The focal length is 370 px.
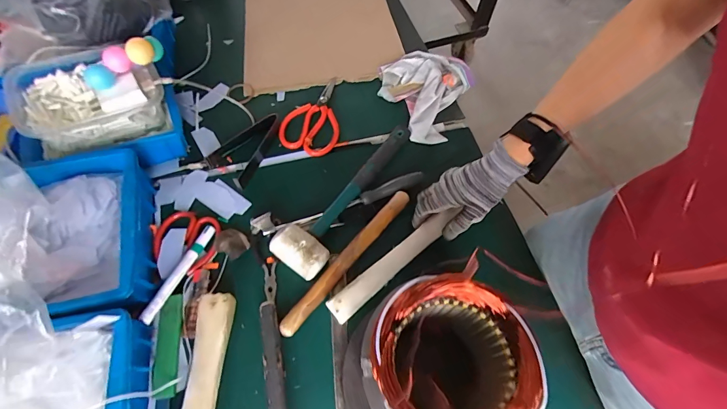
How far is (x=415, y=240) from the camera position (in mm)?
492

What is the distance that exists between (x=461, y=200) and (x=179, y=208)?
40.0 centimetres

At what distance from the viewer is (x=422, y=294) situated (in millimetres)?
318

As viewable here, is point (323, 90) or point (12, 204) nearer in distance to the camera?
point (12, 204)

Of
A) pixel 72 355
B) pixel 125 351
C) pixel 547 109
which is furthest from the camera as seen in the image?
pixel 547 109

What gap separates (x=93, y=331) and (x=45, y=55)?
14.93 inches

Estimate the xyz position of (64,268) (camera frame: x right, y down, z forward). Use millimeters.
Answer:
(-350, 75, 428)

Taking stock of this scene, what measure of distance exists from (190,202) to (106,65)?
20.0 cm

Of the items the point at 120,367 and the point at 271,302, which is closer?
the point at 120,367

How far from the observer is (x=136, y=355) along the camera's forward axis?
1.339ft

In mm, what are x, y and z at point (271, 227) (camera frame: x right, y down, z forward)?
(-129, 33, 512)

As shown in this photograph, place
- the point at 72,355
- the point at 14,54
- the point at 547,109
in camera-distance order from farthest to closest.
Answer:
the point at 14,54, the point at 547,109, the point at 72,355

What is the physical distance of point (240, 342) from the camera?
0.46 m

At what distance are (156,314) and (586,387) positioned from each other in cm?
53.1

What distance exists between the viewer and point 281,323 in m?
0.46

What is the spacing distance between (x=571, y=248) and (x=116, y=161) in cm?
60.4

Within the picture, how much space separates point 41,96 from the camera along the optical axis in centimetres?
46.9

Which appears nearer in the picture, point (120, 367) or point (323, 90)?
point (120, 367)

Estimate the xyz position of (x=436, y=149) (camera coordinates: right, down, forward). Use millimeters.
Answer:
(121, -92, 608)

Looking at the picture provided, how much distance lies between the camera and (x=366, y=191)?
0.54 metres

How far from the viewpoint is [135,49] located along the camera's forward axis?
1.446 feet

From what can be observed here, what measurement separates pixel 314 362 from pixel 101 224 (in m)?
0.32

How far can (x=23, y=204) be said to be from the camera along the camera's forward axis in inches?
15.34
